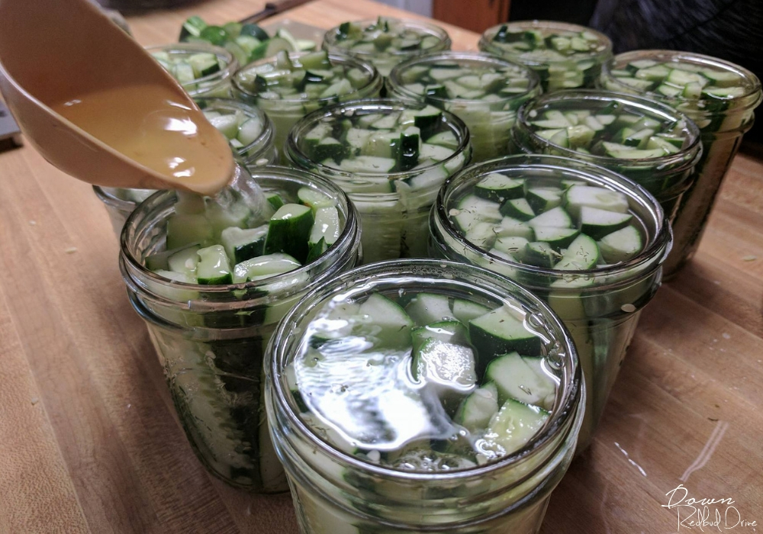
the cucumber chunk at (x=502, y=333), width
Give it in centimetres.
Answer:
2.1 cm
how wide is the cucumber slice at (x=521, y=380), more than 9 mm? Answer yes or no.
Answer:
yes
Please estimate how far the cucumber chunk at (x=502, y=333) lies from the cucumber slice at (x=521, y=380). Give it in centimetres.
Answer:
1.6 cm
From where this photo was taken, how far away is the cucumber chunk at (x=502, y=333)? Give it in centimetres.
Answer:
21.6 cm
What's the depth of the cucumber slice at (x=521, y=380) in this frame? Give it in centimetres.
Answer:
20.6 cm
